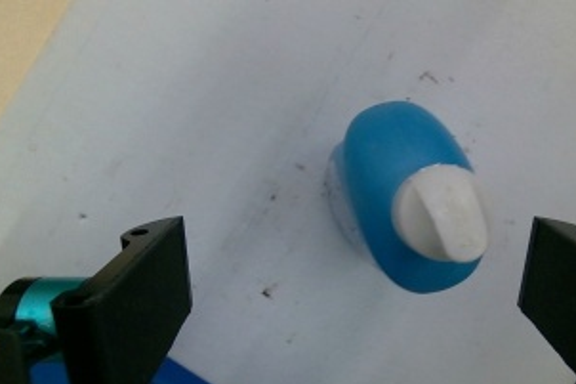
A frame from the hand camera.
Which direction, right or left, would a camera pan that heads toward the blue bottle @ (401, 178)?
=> right
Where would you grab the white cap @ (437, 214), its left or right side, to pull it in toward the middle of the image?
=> left
